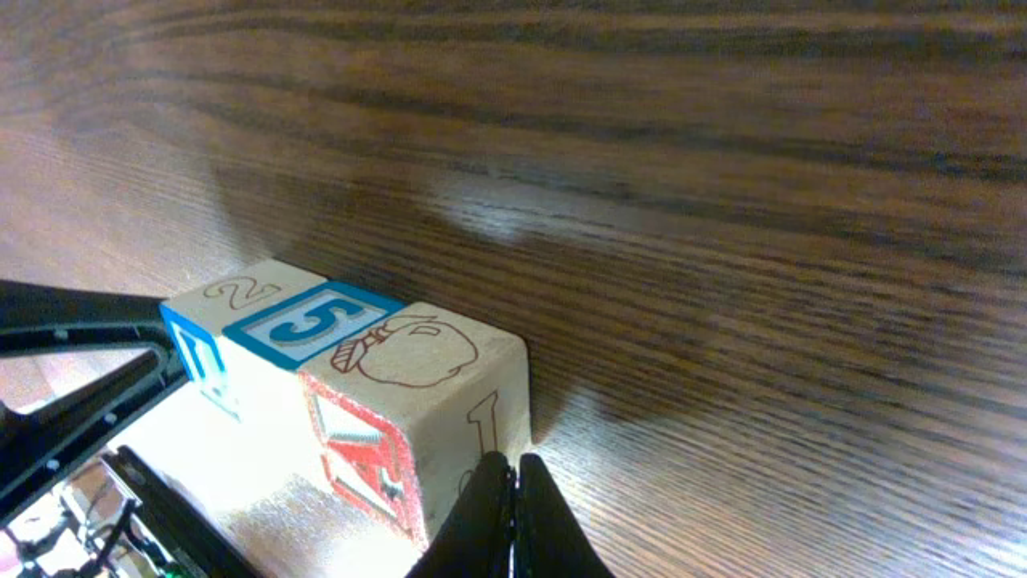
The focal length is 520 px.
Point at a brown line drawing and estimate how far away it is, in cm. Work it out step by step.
Pixel: (373, 354)
Endpoints: (338, 346), (478, 356)
Size in pixels = sqrt((478 - 338)^2 + (356 - 346)^2) = 140 px
Real size ≈ 2.7 cm
Depth = focal length * real size / size in pixels = 520 * 2.7 / 140 = 10.0 cm
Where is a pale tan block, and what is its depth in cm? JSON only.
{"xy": [419, 384], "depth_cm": 8.7}
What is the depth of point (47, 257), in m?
0.36
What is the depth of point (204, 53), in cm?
12.8
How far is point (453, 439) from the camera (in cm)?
8.7
